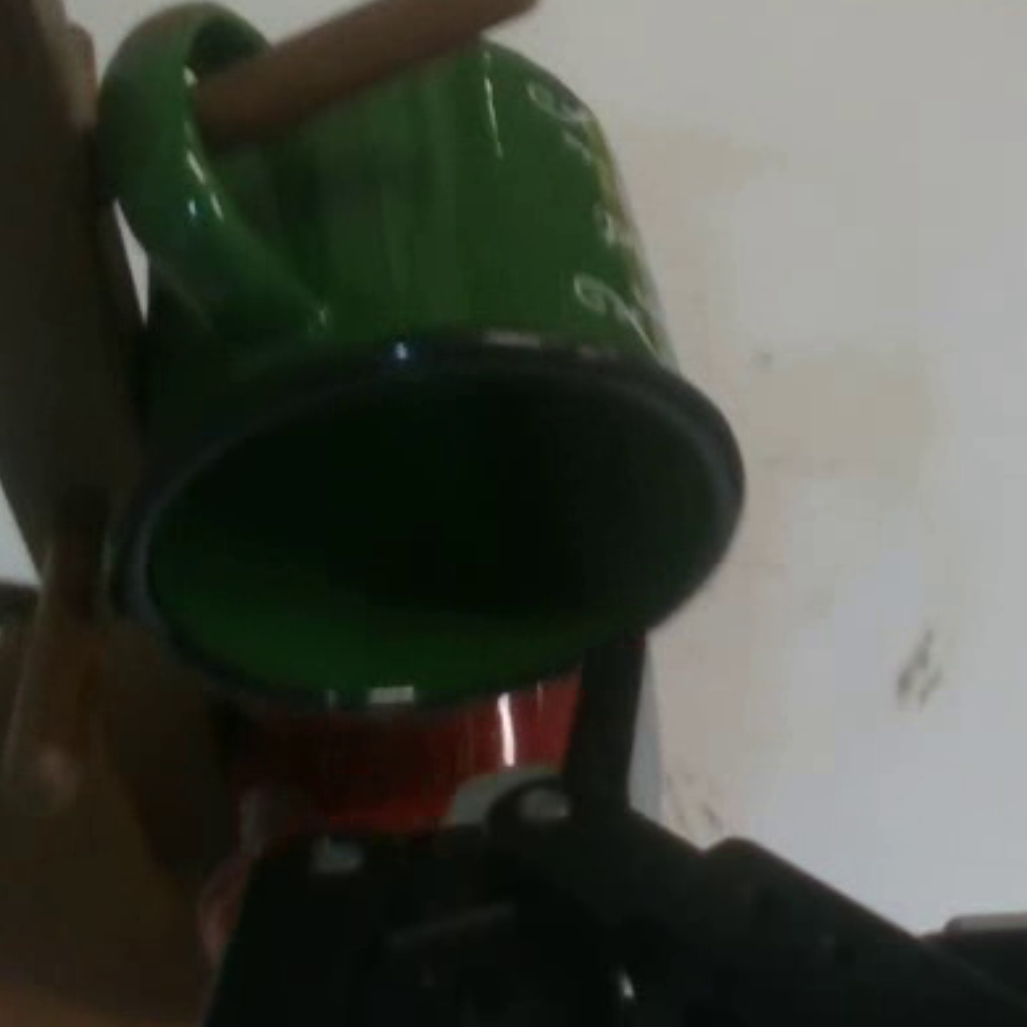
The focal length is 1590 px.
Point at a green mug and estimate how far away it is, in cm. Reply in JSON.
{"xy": [441, 472], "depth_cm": 27.3}
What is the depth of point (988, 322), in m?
0.573
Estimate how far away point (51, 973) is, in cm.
38.4
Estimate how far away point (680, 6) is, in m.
0.644
